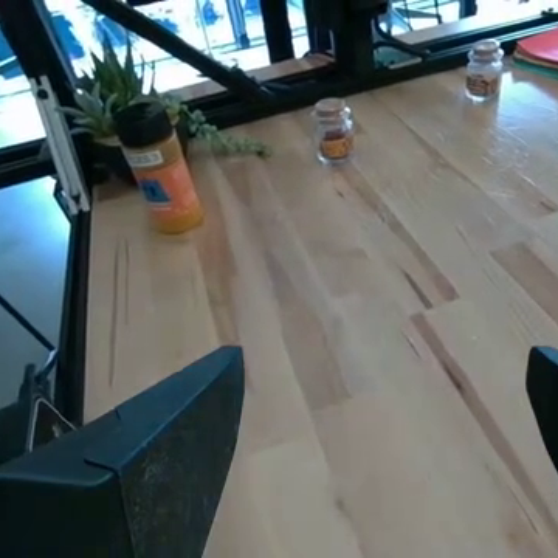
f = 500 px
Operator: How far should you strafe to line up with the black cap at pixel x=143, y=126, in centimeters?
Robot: Close to 17 centimeters to the left.
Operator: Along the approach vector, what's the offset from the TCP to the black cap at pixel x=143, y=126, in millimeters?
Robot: Around 334 millimeters forward.
